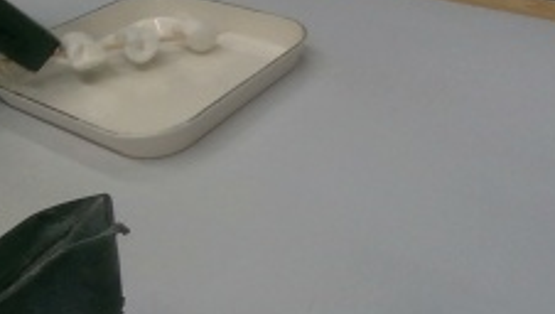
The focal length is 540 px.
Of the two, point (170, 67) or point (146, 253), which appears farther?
point (170, 67)

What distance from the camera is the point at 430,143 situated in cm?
26.2

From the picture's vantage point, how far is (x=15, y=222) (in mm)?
237

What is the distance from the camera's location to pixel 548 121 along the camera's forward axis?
270mm

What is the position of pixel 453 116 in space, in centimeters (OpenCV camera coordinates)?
(9.4, -2.2, 28.0)

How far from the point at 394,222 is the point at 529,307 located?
0.205 feet

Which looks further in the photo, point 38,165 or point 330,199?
point 38,165

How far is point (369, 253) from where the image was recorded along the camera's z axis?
207 mm

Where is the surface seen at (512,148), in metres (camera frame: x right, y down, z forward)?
(0.116, -0.004, 0.255)

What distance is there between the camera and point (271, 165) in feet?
0.841

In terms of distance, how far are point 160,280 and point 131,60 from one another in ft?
0.599

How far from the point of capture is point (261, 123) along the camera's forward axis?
0.286m

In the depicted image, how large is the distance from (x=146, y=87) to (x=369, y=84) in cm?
13.1

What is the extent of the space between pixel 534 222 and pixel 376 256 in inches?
2.73

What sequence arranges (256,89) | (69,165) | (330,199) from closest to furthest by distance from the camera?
(330,199) < (69,165) < (256,89)

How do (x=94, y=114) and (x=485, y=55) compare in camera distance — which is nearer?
(x=94, y=114)

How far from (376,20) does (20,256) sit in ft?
1.152

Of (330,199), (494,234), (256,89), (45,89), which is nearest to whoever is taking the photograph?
(494,234)

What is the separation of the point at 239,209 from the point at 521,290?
0.119 meters

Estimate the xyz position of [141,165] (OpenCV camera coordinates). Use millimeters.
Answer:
(-65, 4, 263)

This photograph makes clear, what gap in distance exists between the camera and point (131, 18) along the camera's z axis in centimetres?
39.5

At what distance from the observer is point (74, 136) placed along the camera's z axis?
28.7cm

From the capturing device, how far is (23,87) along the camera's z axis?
0.332 meters
